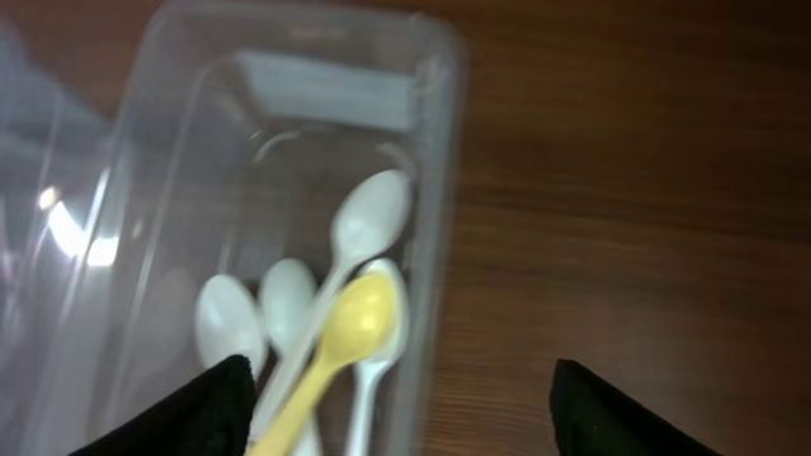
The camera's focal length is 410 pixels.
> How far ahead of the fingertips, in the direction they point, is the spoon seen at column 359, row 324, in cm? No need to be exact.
around 11 centimeters
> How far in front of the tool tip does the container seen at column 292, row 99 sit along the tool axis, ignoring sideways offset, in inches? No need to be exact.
around 7 inches
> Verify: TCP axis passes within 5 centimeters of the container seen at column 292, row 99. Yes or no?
no
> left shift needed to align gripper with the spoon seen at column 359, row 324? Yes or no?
yes
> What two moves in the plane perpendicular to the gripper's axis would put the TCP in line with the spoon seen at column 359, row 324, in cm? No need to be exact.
2 centimeters to the left and 7 centimeters down
